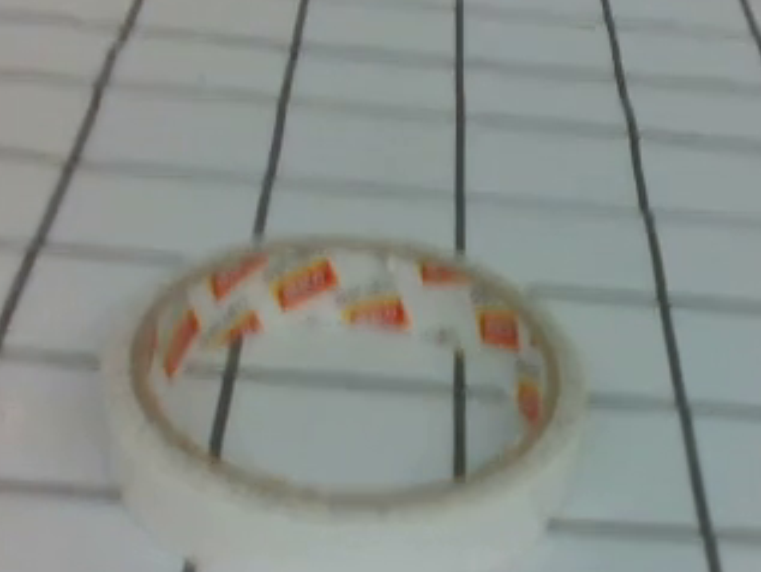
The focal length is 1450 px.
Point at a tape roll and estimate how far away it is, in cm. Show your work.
Pixel: (262, 527)
Opposite edges: (109, 418), (584, 418)
Span in pixels = 584 - 109 = 475 px
Actual span ≈ 8.9 cm
Depth = focal length × actual span / span in pixels = 1450 × 8.9 / 475 = 27.2 cm
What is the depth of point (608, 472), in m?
0.293
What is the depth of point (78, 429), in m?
0.285
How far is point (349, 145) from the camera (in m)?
0.386
